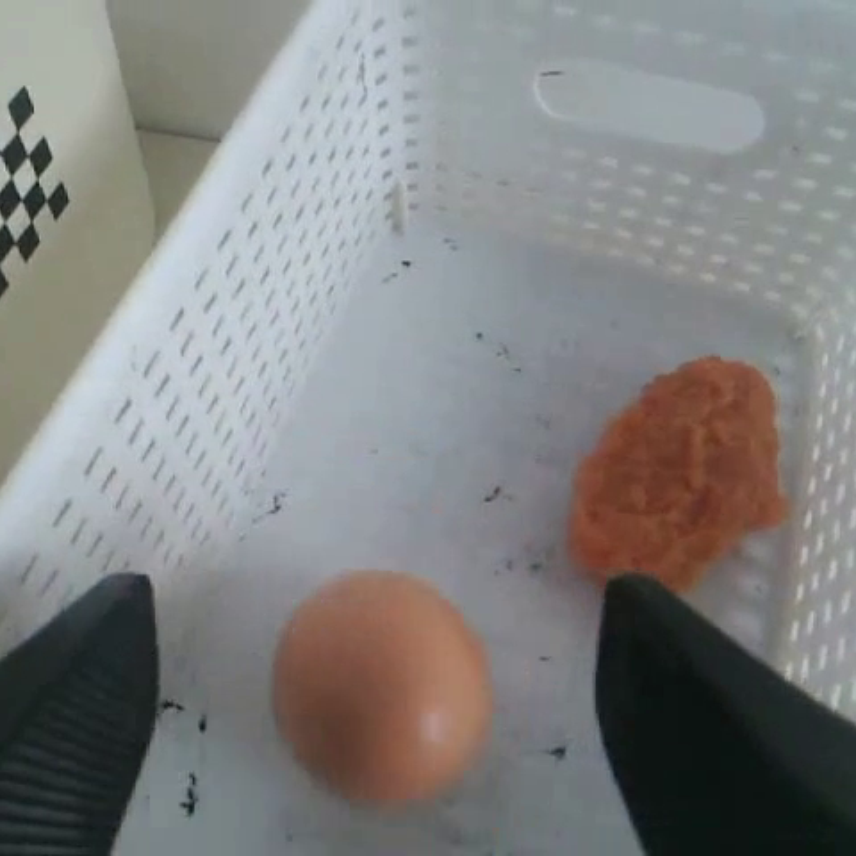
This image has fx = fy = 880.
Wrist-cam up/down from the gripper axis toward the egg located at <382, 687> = down
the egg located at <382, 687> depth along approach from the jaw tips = 2 cm
